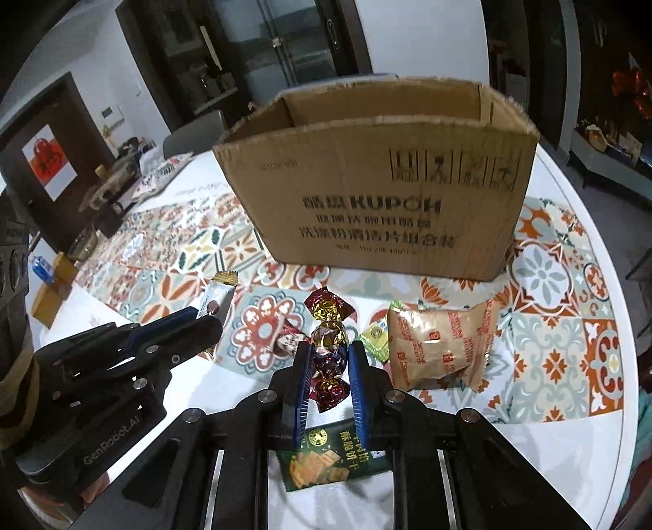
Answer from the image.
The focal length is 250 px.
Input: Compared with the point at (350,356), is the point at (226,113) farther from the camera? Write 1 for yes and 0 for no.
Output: 1
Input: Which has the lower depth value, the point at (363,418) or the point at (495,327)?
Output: the point at (363,418)
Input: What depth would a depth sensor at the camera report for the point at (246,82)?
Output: 1159 mm
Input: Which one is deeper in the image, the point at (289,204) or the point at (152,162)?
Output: the point at (152,162)
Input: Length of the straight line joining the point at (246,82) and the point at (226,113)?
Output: 940 mm
